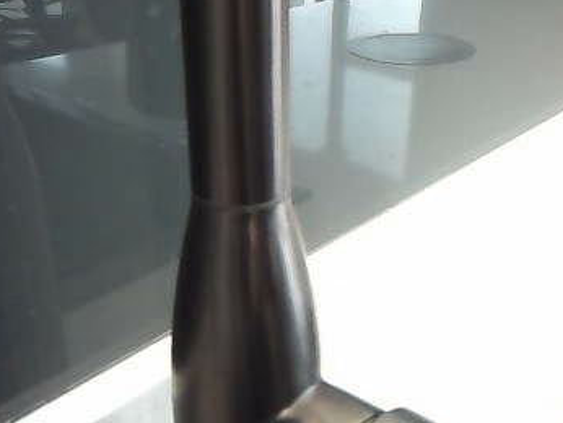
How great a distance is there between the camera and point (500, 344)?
0.355 m

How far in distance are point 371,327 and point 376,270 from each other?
0.029 m

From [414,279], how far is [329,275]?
0.078m

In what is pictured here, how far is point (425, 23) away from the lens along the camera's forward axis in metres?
0.369

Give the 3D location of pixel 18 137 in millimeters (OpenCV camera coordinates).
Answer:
(-77, -22, 219)

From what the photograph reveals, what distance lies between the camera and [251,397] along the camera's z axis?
186 mm

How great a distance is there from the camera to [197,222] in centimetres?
17.8

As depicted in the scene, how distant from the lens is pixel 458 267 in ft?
1.383

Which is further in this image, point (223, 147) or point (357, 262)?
point (357, 262)

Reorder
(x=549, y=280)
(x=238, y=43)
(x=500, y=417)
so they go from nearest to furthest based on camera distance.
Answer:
(x=238, y=43) < (x=500, y=417) < (x=549, y=280)

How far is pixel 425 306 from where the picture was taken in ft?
1.261

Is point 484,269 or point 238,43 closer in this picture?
point 238,43

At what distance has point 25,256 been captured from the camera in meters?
0.232

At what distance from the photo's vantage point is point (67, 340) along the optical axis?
252 millimetres

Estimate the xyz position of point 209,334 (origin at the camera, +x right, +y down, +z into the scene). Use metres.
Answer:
(-0.018, 0.030, 0.183)

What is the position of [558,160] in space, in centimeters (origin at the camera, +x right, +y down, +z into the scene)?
(19.5, -3.6, 51.3)

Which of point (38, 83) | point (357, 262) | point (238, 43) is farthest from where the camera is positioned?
point (357, 262)

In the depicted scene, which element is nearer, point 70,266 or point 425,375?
point 70,266

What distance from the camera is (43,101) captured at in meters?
0.222

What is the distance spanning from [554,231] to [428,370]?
6.87 inches

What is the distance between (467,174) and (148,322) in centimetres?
22.2

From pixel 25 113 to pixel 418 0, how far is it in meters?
0.214
